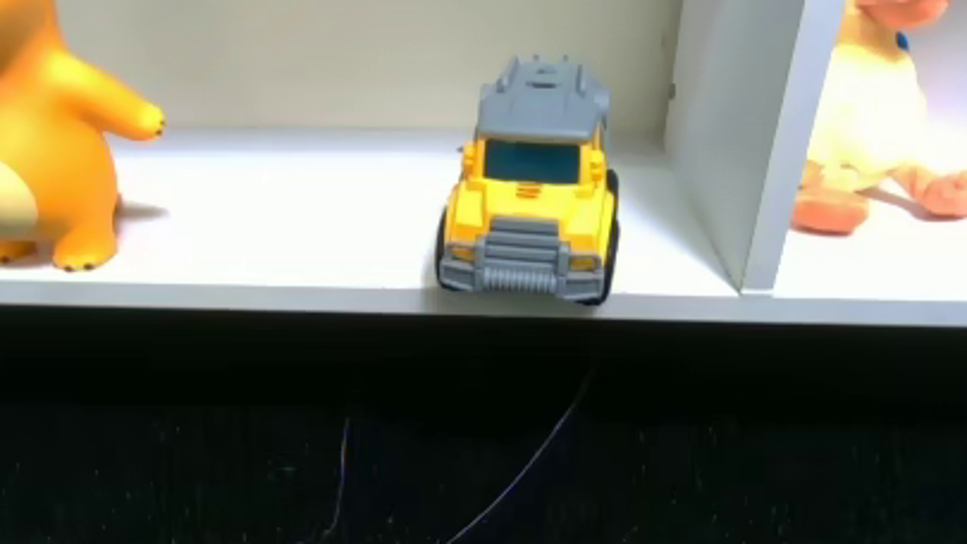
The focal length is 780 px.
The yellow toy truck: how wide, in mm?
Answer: Approximately 54 millimeters
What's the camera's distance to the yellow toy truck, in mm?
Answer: Approximately 253 millimeters
